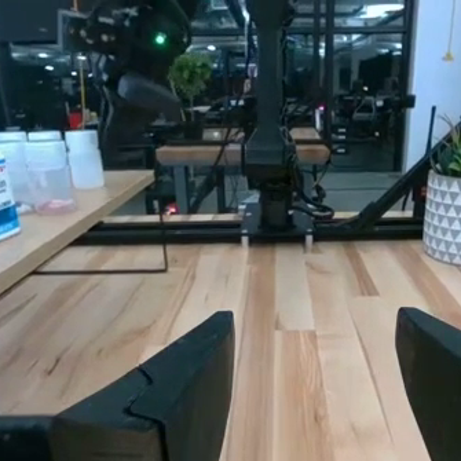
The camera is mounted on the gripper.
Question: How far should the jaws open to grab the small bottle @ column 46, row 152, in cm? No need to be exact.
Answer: About 3 cm.

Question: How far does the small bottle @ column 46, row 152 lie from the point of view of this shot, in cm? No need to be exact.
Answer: About 38 cm.

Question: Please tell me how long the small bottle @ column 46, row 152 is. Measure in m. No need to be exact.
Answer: About 0.06 m.

